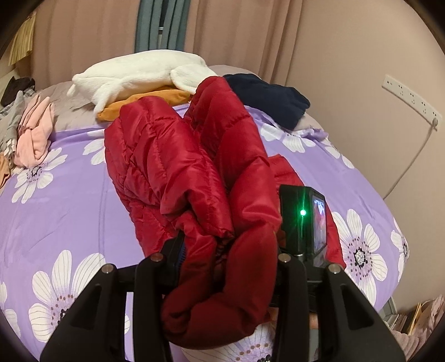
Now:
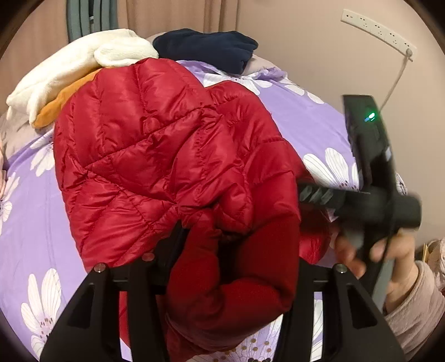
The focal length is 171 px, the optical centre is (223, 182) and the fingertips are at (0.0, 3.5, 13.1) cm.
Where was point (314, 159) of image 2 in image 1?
[338, 216]
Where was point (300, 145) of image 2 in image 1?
[330, 204]
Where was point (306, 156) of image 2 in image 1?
[332, 213]
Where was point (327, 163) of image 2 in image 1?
[347, 221]
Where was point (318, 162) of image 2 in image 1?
[341, 219]
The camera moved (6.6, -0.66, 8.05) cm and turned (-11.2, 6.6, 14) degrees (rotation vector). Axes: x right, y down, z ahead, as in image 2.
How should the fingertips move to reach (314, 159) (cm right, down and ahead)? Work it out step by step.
Same point in image 1: (338, 216)
Lens distortion: too large to triangulate
Estimated depth ≈ 28.8 cm
Right of the camera ≈ 17.2 cm
Down from the camera ≈ -4.3 cm
Offset = (right, down, depth) − fingertips = (17.2, -4.3, 28.8) − (0.0, 3.5, 13.1) = (17.2, -7.8, 15.7) cm
Between the fingers? no
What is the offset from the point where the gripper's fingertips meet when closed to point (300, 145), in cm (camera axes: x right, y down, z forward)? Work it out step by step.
Same point in image 1: (330, 204)
Lens distortion: too large to triangulate
Estimated depth ≈ 30.9 cm
Right of the camera ≈ 15.4 cm
Down from the camera ≈ -7.2 cm
Offset = (right, down, depth) − fingertips = (15.4, -7.2, 30.9) − (0.0, 3.5, 13.1) = (15.4, -10.7, 17.8) cm
Between the fingers? no
